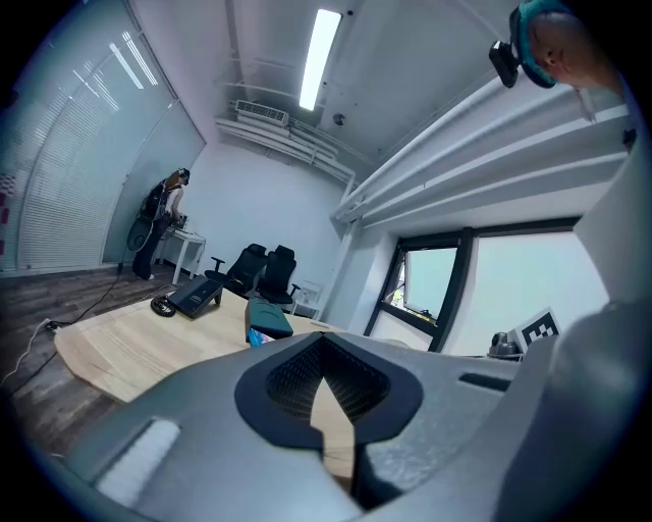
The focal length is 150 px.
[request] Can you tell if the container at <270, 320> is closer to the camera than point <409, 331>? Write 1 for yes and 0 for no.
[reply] 1
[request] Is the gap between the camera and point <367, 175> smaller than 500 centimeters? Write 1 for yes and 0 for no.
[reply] 1
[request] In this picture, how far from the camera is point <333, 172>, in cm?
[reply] 257.6 centimeters.
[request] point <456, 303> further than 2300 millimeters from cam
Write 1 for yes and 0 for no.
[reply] 0
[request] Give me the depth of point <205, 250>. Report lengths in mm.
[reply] 2313 millimeters.
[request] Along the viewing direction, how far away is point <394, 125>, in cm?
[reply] 171.6 centimeters.
